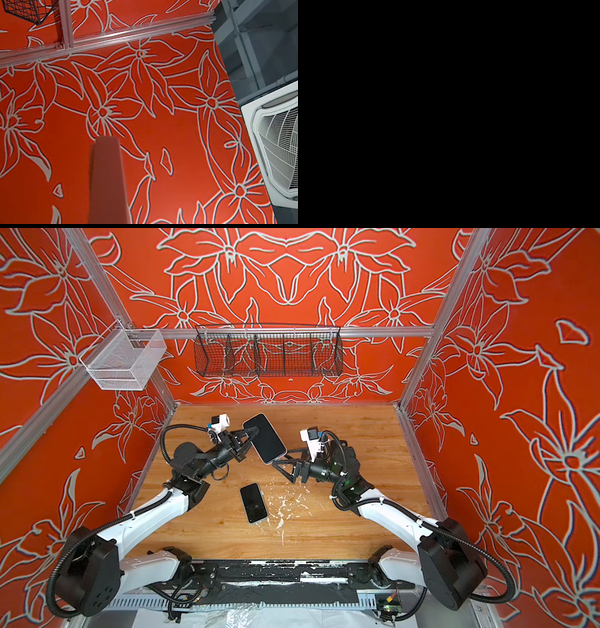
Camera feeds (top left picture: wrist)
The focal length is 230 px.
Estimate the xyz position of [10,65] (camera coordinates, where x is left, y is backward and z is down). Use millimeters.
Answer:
(470, -735, -151)

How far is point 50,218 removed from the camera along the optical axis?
66.4cm

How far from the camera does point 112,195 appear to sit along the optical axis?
0.231 ft

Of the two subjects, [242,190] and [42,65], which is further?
[242,190]

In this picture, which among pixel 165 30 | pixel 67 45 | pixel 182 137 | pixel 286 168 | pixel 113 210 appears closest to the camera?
pixel 113 210

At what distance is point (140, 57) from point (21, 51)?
1.346 ft

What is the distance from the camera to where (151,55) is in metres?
0.885

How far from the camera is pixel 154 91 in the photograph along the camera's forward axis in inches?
33.68

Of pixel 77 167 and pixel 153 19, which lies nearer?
pixel 77 167

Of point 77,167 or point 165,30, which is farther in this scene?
point 165,30

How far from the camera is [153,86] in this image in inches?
33.75

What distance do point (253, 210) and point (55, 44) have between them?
840mm

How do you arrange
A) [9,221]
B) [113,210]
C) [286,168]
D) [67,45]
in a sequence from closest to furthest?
[113,210] < [9,221] < [67,45] < [286,168]

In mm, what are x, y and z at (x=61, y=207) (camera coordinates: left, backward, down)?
(274, -681, 280)

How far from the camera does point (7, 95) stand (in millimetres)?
714

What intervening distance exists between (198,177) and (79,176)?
0.395m

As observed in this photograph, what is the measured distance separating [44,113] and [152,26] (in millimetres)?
477

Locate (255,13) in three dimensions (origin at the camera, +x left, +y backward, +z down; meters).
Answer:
(-1.046, -2.830, -0.927)

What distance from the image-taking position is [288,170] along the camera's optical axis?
7.262 ft

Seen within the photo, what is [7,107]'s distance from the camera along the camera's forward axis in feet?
2.313

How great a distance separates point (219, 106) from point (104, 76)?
41.4 centimetres

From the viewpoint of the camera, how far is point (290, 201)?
88.61 inches

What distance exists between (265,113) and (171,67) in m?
1.721
